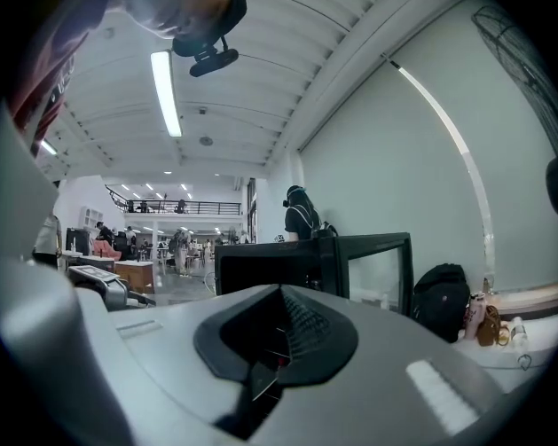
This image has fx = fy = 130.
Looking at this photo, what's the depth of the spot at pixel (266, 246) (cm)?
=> 32.6 cm from the camera.
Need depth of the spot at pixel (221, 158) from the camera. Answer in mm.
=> Roughly 2587 mm.
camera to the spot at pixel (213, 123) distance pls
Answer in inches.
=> About 66.8 in.
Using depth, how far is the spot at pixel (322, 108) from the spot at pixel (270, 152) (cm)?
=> That's roughly 145.5 cm.
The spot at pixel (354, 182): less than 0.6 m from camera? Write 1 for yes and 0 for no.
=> 0
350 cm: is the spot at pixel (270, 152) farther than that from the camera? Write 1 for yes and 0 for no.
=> 0
